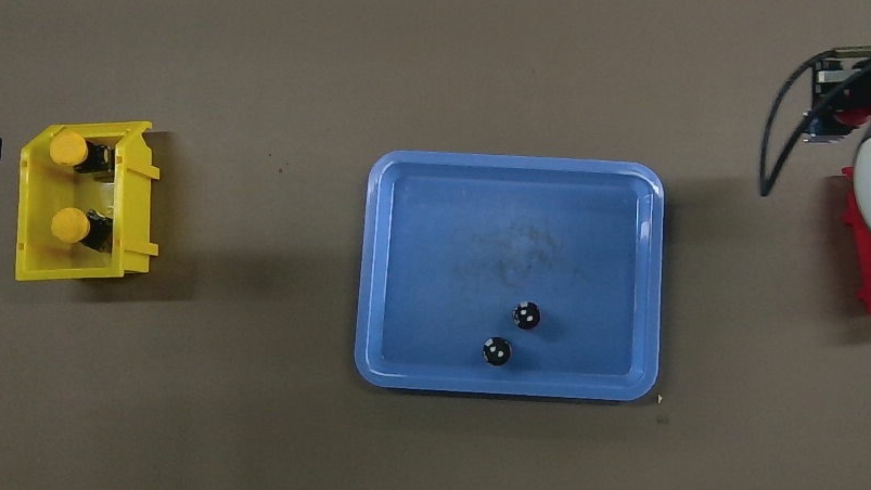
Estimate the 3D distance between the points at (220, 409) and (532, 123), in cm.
48.2
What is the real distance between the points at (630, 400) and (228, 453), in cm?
45.0
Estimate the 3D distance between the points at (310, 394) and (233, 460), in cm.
10.9
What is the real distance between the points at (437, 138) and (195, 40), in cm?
31.0
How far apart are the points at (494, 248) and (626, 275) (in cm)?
15.4
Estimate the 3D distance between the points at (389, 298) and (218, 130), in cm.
28.5
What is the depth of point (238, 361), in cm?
84.2
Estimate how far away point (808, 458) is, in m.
0.829
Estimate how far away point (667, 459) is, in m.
0.830
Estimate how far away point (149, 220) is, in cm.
83.8
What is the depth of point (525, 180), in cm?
85.4
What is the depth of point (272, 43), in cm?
88.3
